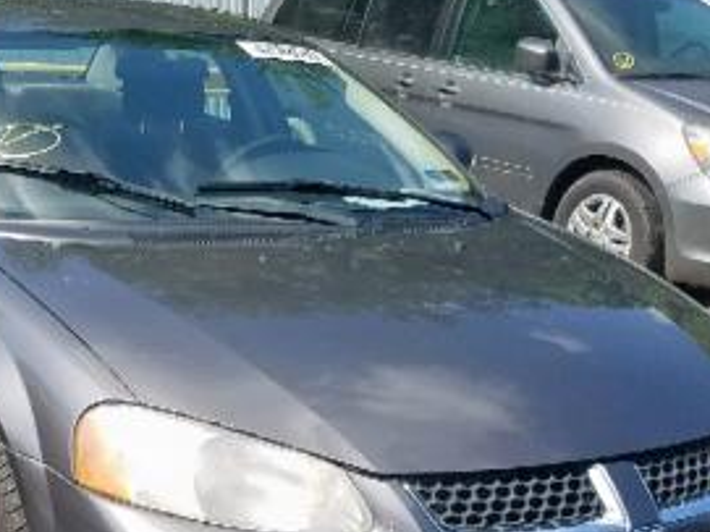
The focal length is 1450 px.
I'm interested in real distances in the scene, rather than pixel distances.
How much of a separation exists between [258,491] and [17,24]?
2.08 metres

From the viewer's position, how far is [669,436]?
2950 millimetres

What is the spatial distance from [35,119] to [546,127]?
4.44 m

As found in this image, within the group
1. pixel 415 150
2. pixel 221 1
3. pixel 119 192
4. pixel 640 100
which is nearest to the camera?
pixel 119 192

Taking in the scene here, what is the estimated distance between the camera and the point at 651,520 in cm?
281

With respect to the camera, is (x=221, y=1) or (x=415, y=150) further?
(x=221, y=1)

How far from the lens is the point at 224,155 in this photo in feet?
12.9

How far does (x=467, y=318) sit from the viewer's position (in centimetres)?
322

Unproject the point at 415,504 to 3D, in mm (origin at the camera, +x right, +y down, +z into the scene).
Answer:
(110, 439, 2666)

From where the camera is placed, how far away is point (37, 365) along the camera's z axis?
295 cm

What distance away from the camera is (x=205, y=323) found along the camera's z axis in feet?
9.88

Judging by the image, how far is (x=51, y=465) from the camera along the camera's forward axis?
283cm

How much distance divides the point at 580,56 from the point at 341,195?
13.8ft

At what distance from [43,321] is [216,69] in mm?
1420

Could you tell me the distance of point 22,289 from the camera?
10.3ft

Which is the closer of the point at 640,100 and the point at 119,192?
the point at 119,192

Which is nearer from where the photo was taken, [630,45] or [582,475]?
[582,475]

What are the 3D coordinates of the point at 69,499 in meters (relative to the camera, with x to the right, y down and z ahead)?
(-0.56, 0.45, 2.78)

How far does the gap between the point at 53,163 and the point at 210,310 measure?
86 centimetres

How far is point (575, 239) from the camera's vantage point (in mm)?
4064

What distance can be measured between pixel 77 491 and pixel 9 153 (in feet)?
4.10

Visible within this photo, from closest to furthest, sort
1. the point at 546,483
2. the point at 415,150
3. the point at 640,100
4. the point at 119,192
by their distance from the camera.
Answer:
the point at 546,483, the point at 119,192, the point at 415,150, the point at 640,100

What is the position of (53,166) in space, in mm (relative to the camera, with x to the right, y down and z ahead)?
(-774, -256, 3698)
